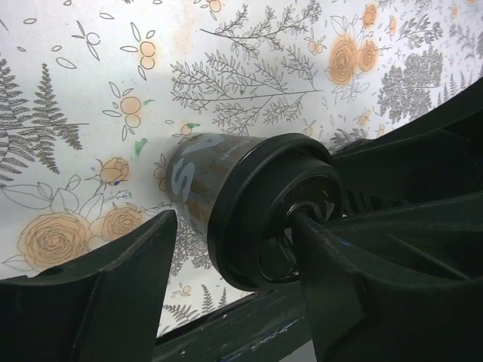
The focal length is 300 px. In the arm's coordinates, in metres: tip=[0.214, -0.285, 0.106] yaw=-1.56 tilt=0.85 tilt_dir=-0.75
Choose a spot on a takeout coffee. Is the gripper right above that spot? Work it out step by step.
Takeout coffee: pixel (201, 176)
Spot straight below the gripper: (232, 219)
Gap right in the picture ≈ -0.004 m
Gap up in the picture ≈ 0.018 m
Picture right, in the arm's axes = (cos(yaw), sin(yaw)) = (cos(-1.56), sin(-1.56)) = (0.011, -1.000)
Picture up, in the arm's axes = (-sin(yaw), cos(yaw)) = (1.000, 0.011)
Move = gap right * picture right + gap up * picture up = -0.004 * (0.011, -1.000) + 0.018 * (1.000, 0.011) = (0.018, 0.004) m
Goal = tip + move = (0.214, -0.285) + (0.018, 0.004) = (0.232, -0.281) m
Distance to move = sqrt(0.018^2 + 0.004^2) = 0.018 m
Lined up (within 0.02 m)? 0.018 < 0.02, so yes
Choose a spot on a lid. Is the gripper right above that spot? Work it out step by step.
Lid: pixel (256, 219)
Spot straight below the gripper: (232, 219)
Gap right in the picture ≈ -0.003 m
Gap up in the picture ≈ 0.009 m
Picture right, in the arm's axes = (cos(yaw), sin(yaw)) = (cos(-1.56), sin(-1.56)) = (0.011, -1.000)
Picture up, in the arm's axes = (-sin(yaw), cos(yaw)) = (1.000, 0.011)
Move = gap right * picture right + gap up * picture up = -0.003 * (0.011, -1.000) + 0.009 * (1.000, 0.011) = (0.009, 0.003) m
Goal = tip + move = (0.214, -0.285) + (0.009, 0.003) = (0.223, -0.282) m
Distance to move = sqrt(0.009^2 + 0.003^2) = 0.009 m
Lined up (within 0.02 m)? 0.009 < 0.02, so yes
